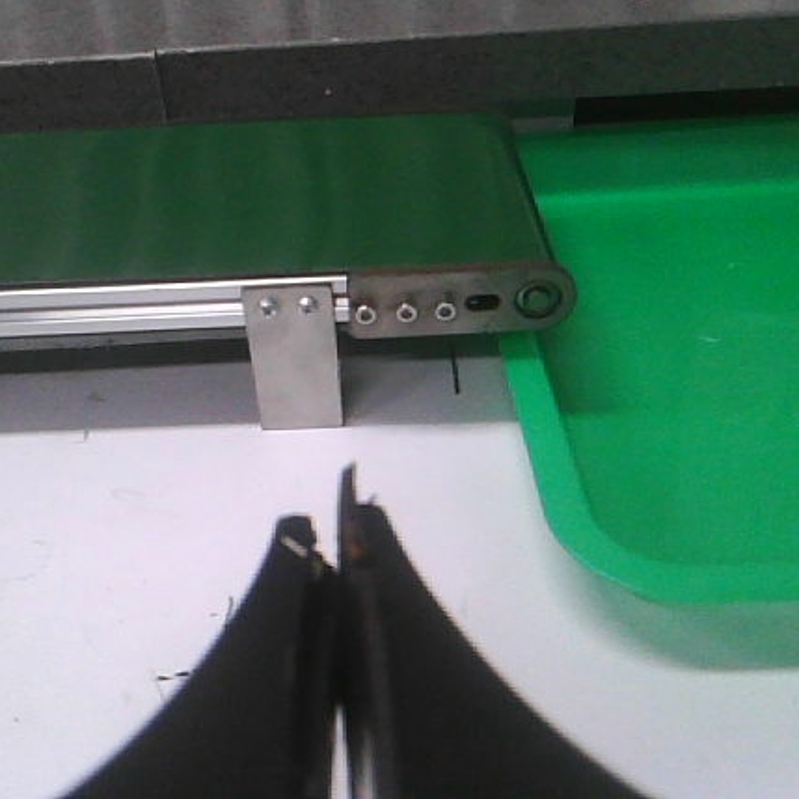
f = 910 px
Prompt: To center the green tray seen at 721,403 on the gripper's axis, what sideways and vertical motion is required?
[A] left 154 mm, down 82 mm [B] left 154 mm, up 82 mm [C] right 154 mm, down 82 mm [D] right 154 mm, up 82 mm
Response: C

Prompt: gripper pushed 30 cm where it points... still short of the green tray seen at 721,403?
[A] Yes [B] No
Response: B

